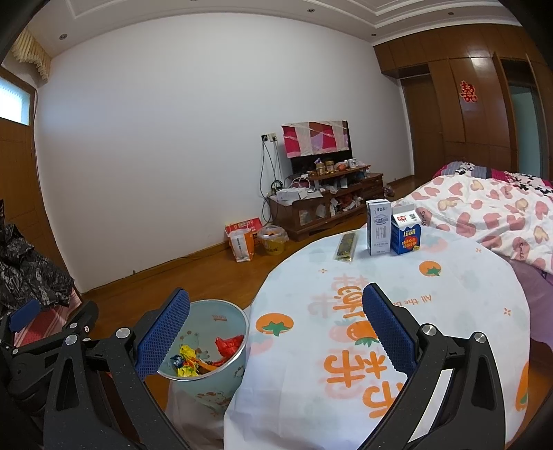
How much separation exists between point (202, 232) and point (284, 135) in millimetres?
1306

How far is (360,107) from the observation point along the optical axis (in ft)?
8.767

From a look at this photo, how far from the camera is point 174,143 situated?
1790 millimetres

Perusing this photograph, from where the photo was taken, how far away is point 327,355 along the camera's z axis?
261 millimetres

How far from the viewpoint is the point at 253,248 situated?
1973 millimetres

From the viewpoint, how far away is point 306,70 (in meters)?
2.161

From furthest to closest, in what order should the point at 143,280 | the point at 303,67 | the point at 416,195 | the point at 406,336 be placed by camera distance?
the point at 303,67 → the point at 143,280 → the point at 416,195 → the point at 406,336

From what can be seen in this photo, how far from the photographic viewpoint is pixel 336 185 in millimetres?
2274

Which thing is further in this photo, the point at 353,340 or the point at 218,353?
the point at 218,353

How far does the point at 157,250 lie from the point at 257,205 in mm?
1173

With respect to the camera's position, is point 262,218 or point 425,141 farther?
point 425,141

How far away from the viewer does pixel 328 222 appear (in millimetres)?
2186

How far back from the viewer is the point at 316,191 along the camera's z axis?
205.1 centimetres

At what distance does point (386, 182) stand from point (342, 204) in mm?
1624

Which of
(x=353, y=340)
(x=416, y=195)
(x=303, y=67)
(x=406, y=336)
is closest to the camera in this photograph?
(x=406, y=336)

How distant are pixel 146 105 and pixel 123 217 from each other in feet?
3.692

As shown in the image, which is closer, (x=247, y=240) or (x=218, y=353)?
(x=218, y=353)

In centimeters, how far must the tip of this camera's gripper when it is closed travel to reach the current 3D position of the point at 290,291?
31.1

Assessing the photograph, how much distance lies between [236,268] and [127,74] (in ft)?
7.439

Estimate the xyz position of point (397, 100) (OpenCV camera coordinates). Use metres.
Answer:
(2.390, -2.448, 3.060)

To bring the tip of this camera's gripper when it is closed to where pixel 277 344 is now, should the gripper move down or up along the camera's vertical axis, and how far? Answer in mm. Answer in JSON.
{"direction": "down", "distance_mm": 144}

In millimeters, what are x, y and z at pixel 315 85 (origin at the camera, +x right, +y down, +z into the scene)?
(536, -1811, 2262)

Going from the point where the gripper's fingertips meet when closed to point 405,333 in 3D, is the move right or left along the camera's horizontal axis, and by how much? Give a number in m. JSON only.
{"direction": "right", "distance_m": 0.052}

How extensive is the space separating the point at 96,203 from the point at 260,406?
221.3cm

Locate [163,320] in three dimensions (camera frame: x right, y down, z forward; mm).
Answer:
(-50, 42, 82)

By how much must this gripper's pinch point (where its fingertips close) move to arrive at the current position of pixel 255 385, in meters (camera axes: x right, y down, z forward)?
(-0.025, 0.183, 0.109)

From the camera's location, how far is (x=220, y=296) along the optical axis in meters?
1.481
